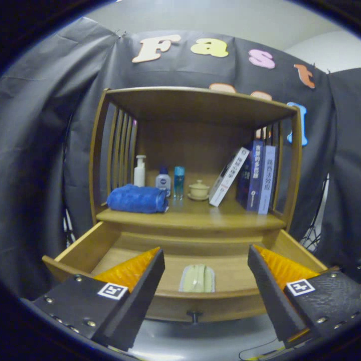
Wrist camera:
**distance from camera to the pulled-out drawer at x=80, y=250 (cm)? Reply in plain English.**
It's about 28.0 centimeters away.

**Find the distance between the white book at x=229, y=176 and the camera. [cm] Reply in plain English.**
Estimated at 55.1 centimeters.

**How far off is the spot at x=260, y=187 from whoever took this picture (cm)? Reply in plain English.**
Around 48.4 centimeters.

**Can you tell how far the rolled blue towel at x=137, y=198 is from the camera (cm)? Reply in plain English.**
It's roughly 44.8 centimeters from the lens.

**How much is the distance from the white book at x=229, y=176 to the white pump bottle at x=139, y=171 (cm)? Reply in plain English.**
About 34.7 centimeters.

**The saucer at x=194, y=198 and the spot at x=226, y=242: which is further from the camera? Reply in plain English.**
Probably the saucer at x=194, y=198.

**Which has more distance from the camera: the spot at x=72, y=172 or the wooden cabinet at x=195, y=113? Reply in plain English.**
The spot at x=72, y=172 is farther.

